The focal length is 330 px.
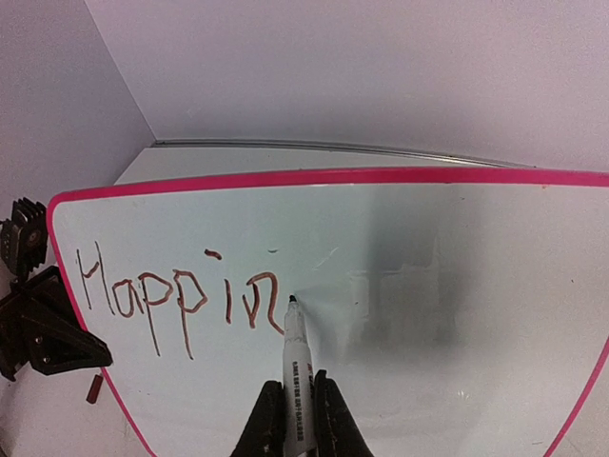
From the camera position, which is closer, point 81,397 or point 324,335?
point 324,335

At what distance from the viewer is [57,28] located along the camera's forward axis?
464 millimetres

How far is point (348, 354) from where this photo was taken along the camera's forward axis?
0.155m

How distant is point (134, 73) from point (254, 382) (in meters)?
0.739

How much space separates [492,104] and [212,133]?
57.8 centimetres

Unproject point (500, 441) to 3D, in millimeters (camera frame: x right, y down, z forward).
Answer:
(131, 136, 153)

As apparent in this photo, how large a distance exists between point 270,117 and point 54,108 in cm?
46.1

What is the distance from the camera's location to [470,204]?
0.118 metres

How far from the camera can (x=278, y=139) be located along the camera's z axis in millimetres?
658

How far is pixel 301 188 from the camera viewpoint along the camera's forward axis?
13.3cm

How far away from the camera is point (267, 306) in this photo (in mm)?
157

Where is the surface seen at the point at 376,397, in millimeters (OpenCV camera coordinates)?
(43, 92, 160)

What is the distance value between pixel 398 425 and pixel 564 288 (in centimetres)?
11.9

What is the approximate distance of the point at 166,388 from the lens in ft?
0.665

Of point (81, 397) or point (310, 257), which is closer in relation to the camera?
point (310, 257)

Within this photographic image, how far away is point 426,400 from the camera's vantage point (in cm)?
15.4

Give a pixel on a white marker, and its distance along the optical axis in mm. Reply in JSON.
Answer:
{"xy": [296, 376], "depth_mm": 93}

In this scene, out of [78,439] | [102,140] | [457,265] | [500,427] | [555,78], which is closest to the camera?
[457,265]
